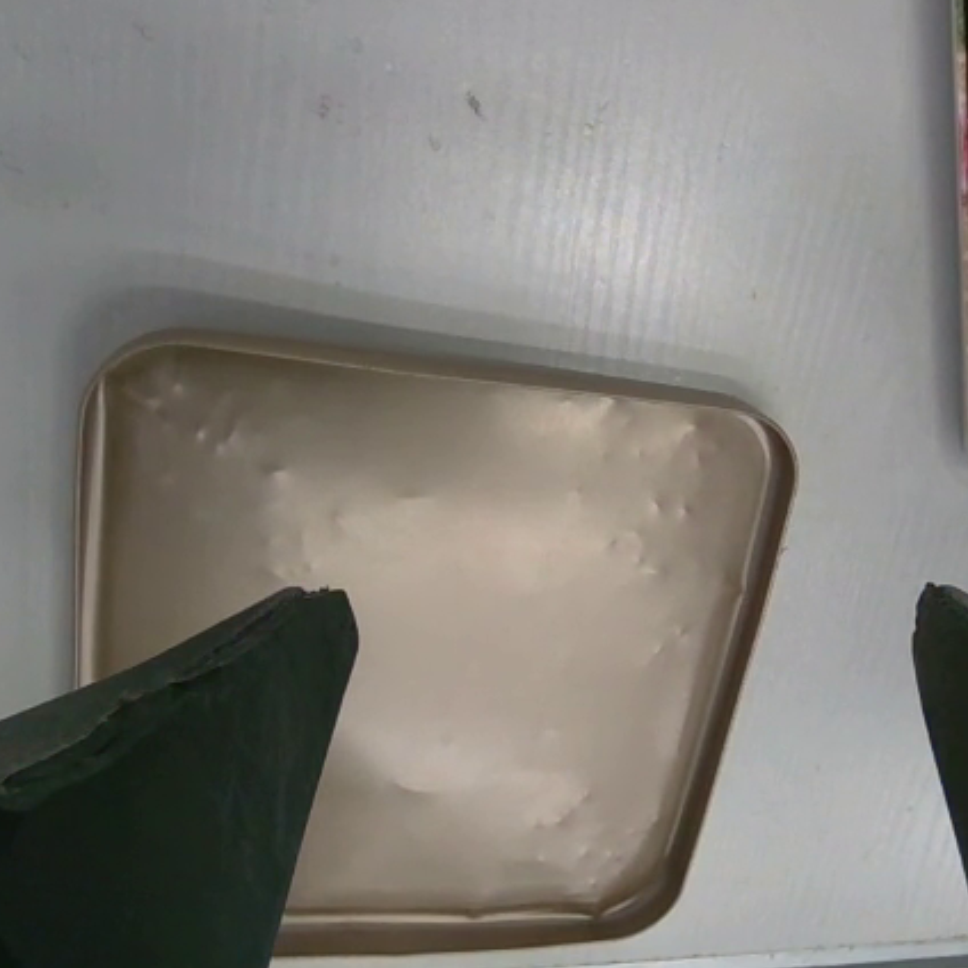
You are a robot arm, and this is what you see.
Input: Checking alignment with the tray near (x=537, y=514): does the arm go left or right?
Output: Easy: left.
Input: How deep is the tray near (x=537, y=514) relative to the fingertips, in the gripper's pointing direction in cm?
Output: That'd be 8.8 centimetres.
